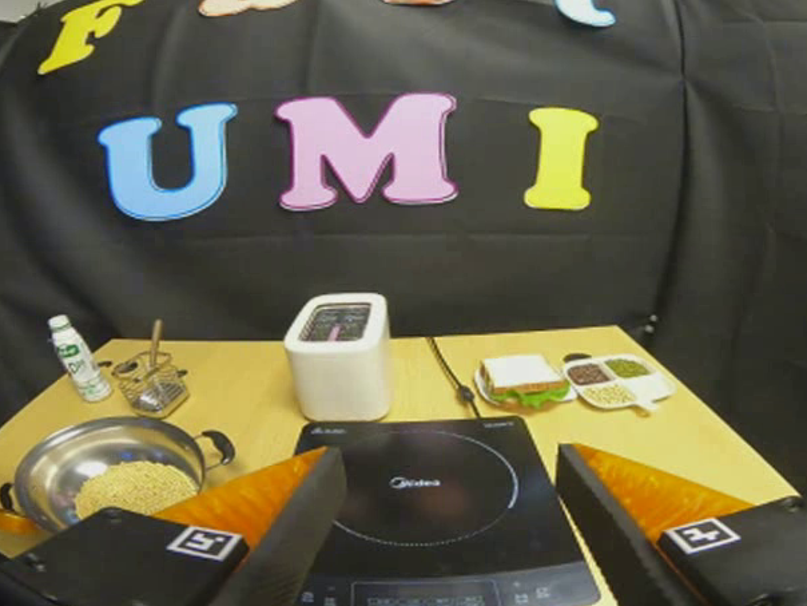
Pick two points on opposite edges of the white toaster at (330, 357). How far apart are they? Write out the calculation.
Physical size: about 12.5 cm
Edge pixels: (288, 360), (390, 355)
Size in pixels = sqrt((390 - 288)^2 + (360 - 355)^2) = 102 px
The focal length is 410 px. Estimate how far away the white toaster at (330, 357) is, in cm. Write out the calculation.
Depth = focal length * physical size / size in pixels = 410 * 12.5 / 102 = 50.2 cm
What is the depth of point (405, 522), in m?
0.31
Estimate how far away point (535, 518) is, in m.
0.31
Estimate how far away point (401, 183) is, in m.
0.74
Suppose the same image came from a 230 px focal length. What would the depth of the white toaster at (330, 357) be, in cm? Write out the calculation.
Depth = focal length * physical size / size in pixels = 230 * 12.5 / 102 = 28.2 cm
